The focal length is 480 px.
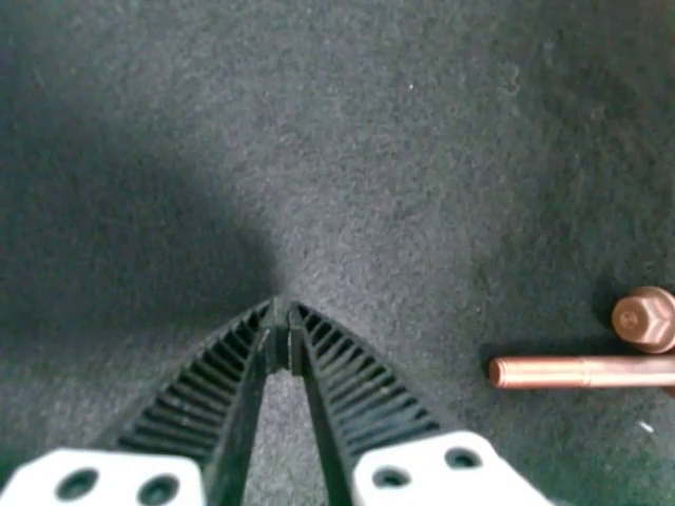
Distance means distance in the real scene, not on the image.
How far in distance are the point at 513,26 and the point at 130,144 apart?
138mm

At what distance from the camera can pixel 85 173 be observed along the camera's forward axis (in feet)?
0.488

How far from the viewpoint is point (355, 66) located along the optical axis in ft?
0.534

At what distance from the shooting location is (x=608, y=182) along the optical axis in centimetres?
17.5

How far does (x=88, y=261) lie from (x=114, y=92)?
54mm

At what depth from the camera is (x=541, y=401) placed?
6.64 inches

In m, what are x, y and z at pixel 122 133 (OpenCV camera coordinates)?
(-0.067, -0.038, 0.151)

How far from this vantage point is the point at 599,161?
175 mm

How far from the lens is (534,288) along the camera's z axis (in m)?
0.170

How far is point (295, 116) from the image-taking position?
16.0 cm

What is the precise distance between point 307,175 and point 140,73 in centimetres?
6.2

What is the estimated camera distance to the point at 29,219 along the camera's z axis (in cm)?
14.6

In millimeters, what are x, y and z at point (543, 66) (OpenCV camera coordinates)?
(75, -68, 173)

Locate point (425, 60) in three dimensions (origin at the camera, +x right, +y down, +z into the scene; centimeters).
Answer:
(3.1, -6.8, 16.6)

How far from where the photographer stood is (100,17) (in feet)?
0.495

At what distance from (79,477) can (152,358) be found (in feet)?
0.262

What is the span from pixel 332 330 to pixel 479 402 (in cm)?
8.0

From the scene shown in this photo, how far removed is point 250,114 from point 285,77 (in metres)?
0.017
